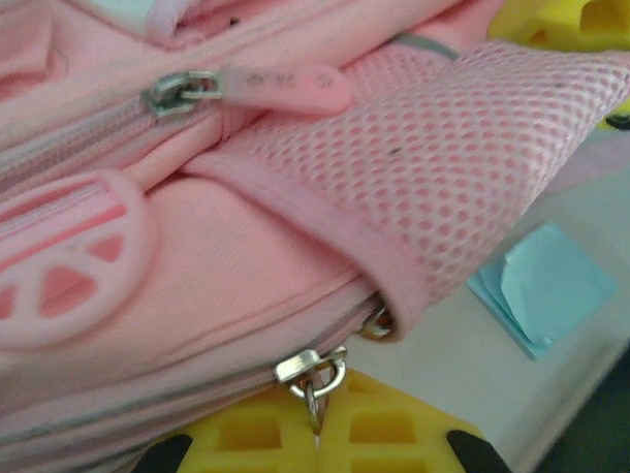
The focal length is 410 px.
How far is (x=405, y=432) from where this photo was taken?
0.227ft

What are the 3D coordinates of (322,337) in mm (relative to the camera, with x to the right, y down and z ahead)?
(1, 17, 69)

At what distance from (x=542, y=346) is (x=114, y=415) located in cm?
20.2

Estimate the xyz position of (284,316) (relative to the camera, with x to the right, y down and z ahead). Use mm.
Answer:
(-5, 13, 68)

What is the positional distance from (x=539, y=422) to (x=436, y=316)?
0.06 m

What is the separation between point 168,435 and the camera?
64mm

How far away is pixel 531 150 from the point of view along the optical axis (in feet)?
0.25

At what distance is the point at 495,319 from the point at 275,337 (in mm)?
172

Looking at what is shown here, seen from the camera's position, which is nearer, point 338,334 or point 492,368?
point 338,334

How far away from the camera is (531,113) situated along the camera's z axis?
0.08 meters

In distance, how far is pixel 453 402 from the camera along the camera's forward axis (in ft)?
0.59

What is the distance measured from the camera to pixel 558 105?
0.270 feet

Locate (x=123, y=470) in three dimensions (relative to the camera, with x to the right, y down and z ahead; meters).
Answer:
(-0.034, 0.041, 0.070)

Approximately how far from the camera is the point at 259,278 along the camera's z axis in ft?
0.23

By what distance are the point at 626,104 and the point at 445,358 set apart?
0.13 m

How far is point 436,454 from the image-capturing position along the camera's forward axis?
2.29 inches

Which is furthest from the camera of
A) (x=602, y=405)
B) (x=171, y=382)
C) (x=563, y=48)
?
(x=602, y=405)

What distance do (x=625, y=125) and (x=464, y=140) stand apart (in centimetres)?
7.5

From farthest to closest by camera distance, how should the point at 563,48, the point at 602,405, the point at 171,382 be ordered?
the point at 602,405
the point at 563,48
the point at 171,382

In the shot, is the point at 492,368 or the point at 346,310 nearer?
the point at 346,310

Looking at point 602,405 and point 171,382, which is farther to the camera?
point 602,405

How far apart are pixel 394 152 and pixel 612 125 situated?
0.09 meters

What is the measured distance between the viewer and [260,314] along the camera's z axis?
0.218ft
